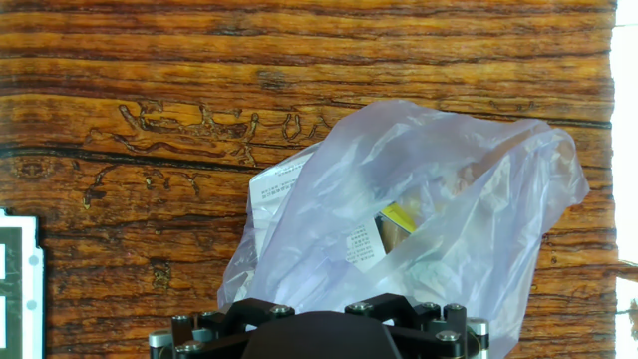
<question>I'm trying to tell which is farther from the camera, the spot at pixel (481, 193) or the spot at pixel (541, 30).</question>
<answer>spot at pixel (541, 30)</answer>
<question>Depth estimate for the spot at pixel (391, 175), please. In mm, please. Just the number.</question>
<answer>370</answer>
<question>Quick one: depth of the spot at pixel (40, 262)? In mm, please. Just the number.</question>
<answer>434</answer>
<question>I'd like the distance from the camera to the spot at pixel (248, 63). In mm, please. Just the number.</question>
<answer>436</answer>
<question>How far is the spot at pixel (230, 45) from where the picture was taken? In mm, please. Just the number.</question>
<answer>436</answer>
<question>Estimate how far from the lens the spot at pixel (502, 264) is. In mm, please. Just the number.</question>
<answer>327</answer>
